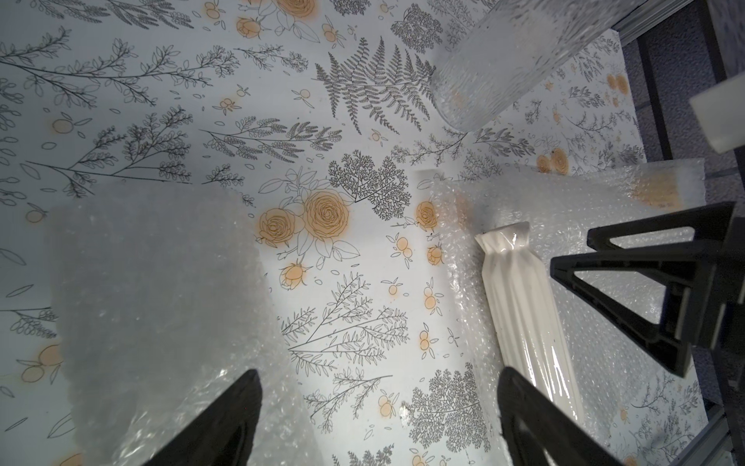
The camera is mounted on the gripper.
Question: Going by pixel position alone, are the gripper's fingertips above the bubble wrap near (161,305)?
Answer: No.

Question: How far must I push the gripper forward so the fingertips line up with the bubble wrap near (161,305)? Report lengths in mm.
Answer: 26 mm.

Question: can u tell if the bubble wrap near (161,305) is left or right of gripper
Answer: Left.

